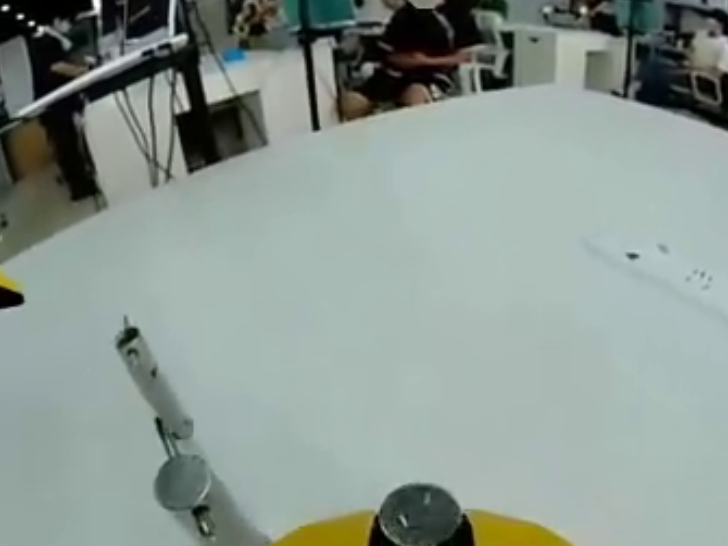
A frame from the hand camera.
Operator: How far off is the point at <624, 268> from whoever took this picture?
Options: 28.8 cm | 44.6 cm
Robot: 28.8 cm
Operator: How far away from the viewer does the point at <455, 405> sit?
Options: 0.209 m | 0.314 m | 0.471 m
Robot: 0.209 m
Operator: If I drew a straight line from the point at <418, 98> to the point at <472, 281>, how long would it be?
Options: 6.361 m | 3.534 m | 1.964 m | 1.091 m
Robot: 1.964 m
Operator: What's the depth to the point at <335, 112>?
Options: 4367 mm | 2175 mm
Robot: 2175 mm
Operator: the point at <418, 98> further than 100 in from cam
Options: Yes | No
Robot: No
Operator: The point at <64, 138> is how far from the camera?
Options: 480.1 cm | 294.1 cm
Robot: 294.1 cm
